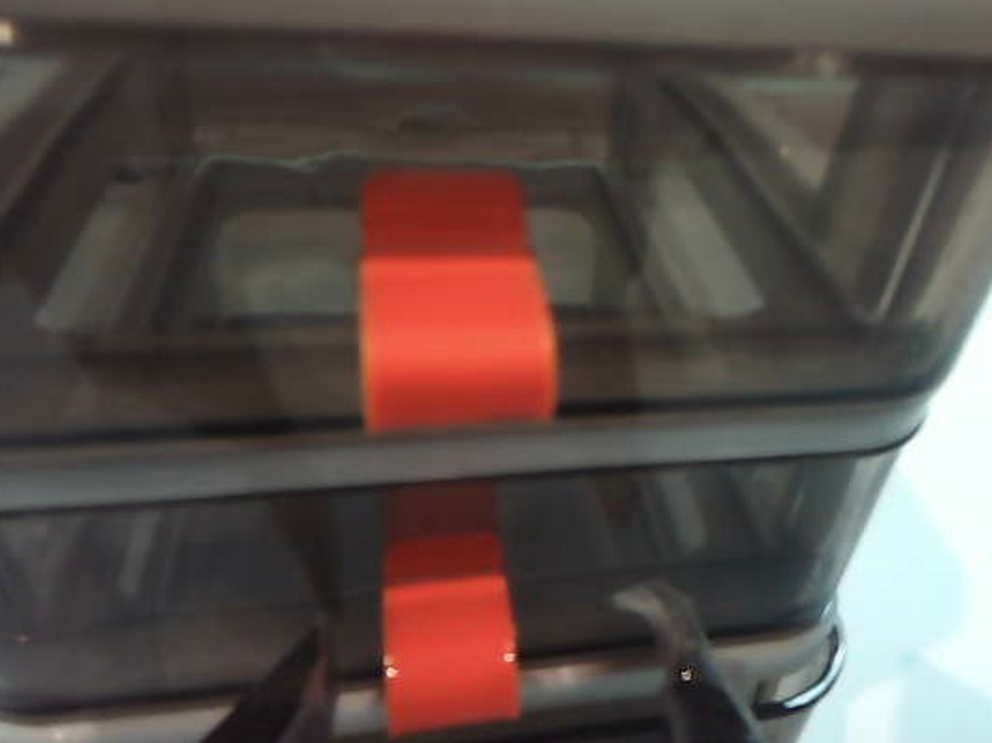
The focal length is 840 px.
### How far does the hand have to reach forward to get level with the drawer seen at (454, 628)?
0.6 cm

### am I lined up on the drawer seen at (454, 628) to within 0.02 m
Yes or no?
Yes

